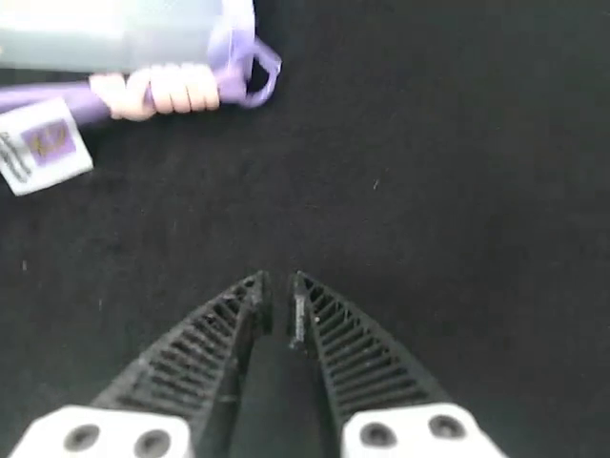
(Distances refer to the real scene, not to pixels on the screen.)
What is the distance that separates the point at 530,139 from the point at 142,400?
0.225m

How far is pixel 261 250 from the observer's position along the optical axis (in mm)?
190

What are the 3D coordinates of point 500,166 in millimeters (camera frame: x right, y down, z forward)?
(104, -30, 223)

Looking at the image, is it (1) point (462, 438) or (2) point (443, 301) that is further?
(2) point (443, 301)

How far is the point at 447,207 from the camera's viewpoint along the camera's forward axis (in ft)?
0.696

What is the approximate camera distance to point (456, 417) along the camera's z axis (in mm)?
78

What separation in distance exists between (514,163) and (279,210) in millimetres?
126

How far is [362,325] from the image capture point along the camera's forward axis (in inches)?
4.22

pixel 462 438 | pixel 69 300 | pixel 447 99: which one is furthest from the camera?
pixel 447 99

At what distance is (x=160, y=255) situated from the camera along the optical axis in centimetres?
18.1

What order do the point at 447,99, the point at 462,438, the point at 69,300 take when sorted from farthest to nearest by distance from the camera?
the point at 447,99 > the point at 69,300 > the point at 462,438

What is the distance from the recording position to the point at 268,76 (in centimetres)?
20.8

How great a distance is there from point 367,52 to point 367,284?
120 mm

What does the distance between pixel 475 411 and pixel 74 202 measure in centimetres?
19.4

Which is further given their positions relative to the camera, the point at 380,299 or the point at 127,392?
the point at 380,299

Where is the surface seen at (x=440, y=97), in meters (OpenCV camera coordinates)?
(0.074, -0.066, 0.225)

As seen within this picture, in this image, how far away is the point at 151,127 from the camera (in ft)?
0.634

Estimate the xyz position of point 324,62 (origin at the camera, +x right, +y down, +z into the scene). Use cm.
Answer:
(1.3, -8.2, 21.7)

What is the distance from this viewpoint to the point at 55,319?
168 mm

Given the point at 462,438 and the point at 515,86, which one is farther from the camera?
the point at 515,86

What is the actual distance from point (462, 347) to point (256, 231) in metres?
0.108

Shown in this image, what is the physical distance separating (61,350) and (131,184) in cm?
7.1

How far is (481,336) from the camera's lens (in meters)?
0.200
